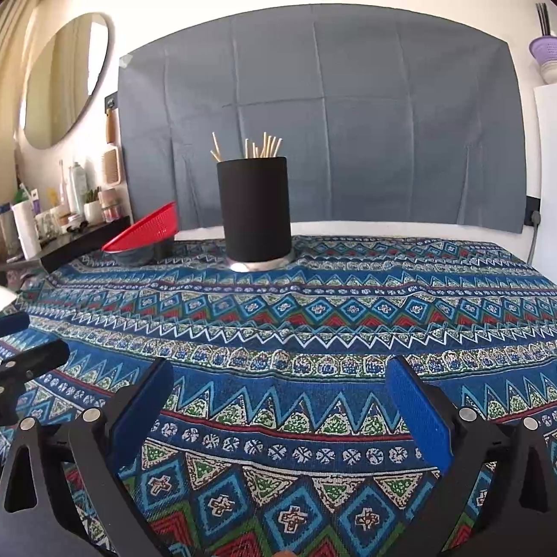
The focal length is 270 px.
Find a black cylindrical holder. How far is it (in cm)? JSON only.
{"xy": [254, 186], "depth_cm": 34.5}
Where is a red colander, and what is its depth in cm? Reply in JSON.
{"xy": [156, 227], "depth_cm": 43.1}
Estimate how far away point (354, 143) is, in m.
0.524
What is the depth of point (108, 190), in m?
0.632
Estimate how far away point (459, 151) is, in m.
0.471
